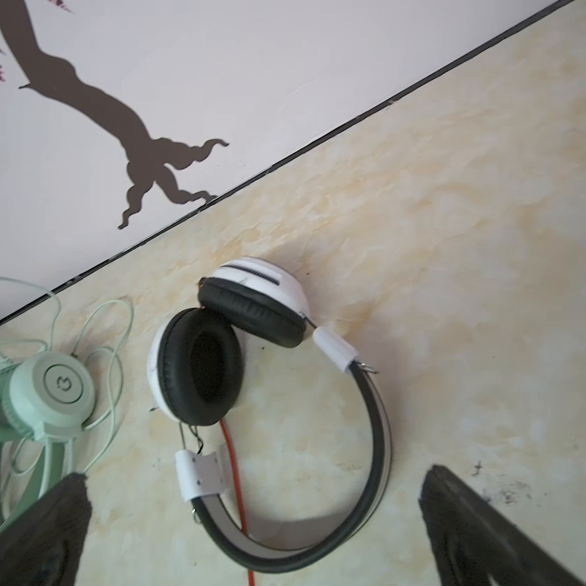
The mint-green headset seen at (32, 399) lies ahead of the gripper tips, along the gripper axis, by 25 cm.
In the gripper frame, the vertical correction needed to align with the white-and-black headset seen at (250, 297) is 4 cm down.
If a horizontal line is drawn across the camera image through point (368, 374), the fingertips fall below it.
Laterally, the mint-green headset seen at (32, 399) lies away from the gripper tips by 26 cm left.
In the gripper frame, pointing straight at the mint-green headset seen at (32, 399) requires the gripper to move down.
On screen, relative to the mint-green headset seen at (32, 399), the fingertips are lower.
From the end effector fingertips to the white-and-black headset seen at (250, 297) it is 18 cm.
